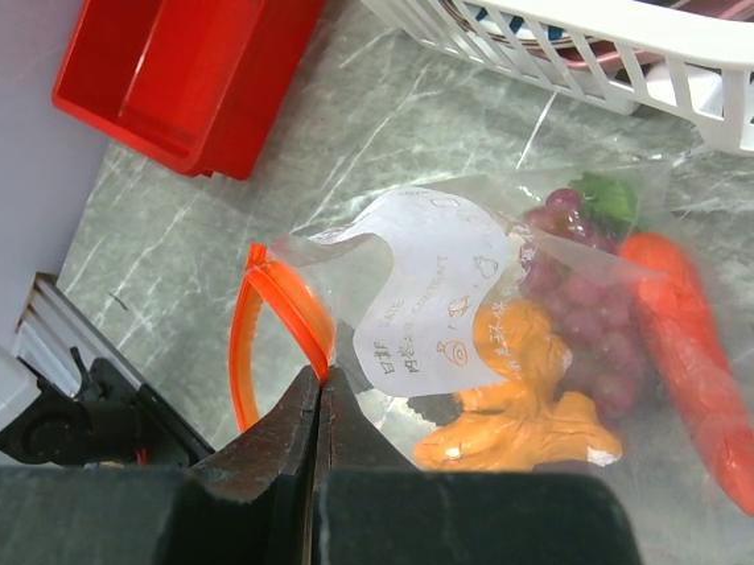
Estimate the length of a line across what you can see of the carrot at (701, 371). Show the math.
Real size ≈ 3.3 cm
Edges: (665, 385), (727, 363)
Size in the image = √((727 - 665)² + (385 - 363)²) = 66 px
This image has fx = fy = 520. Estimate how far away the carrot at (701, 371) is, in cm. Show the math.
Depth = focal length · real size / size in the image = 520 · 3.3 / 66 = 26.0 cm
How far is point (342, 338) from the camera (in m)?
0.149
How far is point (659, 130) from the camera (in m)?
0.314
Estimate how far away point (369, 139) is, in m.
0.432
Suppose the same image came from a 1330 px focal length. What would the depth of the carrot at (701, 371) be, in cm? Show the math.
Depth = focal length · real size / size in the image = 1330 · 3.3 / 66 = 66.5 cm
